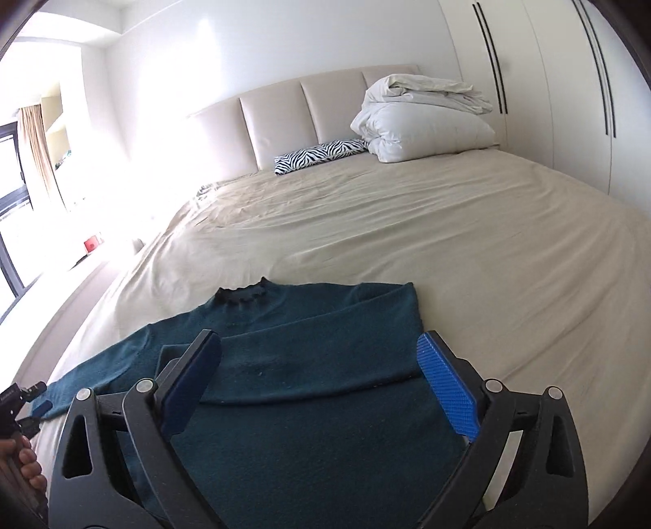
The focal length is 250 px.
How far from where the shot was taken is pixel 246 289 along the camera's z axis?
0.43 m

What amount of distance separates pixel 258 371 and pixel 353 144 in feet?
4.67

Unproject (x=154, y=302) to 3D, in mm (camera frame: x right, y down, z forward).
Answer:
(-375, 94, 478)

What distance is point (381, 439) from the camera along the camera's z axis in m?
0.18

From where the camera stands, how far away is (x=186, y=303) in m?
0.45

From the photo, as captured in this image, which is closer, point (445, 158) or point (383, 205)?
point (383, 205)

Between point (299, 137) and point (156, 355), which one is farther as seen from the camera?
point (299, 137)

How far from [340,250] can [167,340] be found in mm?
358

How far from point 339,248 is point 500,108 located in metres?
1.87

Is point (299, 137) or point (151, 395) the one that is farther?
point (299, 137)

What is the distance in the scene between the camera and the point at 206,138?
1542 mm

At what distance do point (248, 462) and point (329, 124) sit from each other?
177.2 cm

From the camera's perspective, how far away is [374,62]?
1431 mm

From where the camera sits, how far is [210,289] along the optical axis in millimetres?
473

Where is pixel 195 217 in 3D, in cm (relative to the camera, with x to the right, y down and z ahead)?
(-58.2, -20.6, 106.4)

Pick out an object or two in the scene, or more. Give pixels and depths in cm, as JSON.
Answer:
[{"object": "folded white duvet", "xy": [423, 122], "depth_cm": 88.5}, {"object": "beige bed sheet", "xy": [407, 244], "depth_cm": 44.7}, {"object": "zebra-print pillow", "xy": [322, 153], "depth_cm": 140.4}, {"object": "padded headboard", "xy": [309, 106], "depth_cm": 149.7}, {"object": "dark teal sweater", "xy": [309, 391], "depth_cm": 24.4}]

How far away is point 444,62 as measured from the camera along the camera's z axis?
1427 millimetres

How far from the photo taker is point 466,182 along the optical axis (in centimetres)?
63.7
